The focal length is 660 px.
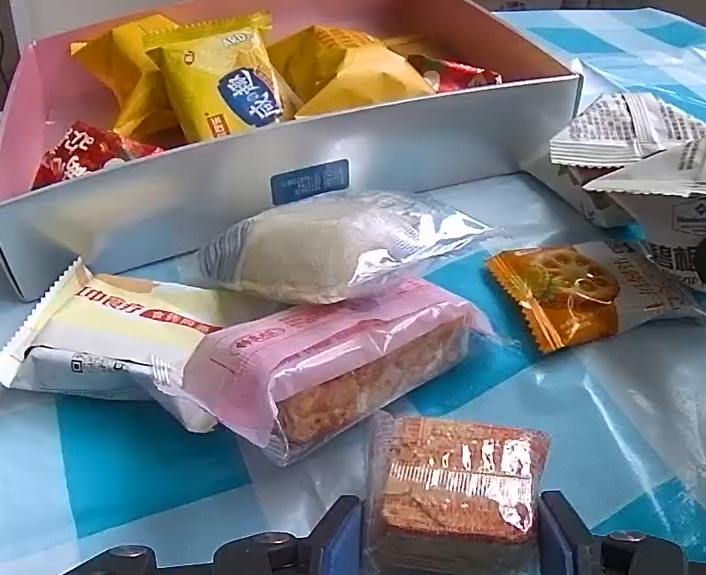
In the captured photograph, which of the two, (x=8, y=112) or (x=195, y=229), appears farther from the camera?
(x=8, y=112)

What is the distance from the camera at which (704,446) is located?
0.581 ft

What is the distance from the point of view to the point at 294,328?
6.77 inches

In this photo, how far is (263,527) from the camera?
16.9cm

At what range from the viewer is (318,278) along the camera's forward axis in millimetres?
183

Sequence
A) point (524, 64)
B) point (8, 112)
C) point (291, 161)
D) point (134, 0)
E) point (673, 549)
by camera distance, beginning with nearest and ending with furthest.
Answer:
point (673, 549) → point (291, 161) → point (8, 112) → point (524, 64) → point (134, 0)

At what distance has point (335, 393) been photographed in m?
0.171

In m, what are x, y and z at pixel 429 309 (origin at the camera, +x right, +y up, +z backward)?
(0.022, -0.006, -0.188)

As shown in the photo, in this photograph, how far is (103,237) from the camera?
9.39 inches

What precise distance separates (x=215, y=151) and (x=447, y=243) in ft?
0.313

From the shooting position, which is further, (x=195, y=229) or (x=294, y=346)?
(x=195, y=229)

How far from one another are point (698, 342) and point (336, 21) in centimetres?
30.9

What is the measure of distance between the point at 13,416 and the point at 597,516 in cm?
18.6

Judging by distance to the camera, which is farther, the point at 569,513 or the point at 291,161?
the point at 291,161

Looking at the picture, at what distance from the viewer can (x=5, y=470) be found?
184 millimetres

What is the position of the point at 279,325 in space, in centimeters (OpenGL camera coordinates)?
(-1.9, -1.0, -17.3)

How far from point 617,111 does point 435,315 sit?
0.119 m

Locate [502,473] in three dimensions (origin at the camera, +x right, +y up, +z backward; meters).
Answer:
(0.033, -0.042, -0.142)

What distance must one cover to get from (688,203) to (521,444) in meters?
0.097

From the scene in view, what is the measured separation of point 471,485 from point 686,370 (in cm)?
10.5

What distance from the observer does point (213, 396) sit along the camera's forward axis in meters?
0.155

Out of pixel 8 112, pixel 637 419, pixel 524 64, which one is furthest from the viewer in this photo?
pixel 524 64

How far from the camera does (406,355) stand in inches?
7.30
